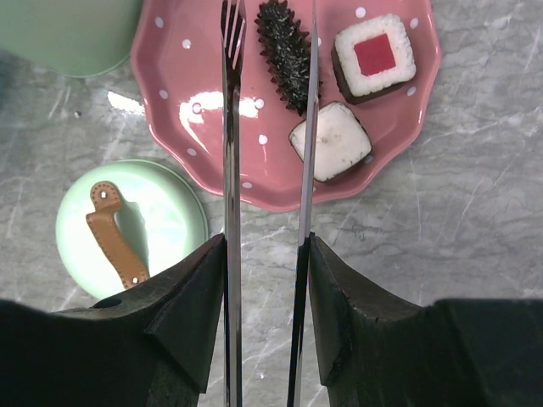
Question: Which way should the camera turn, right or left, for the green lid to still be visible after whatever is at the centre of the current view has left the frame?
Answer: left

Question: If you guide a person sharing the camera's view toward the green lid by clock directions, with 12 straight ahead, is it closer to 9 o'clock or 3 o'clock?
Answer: 9 o'clock

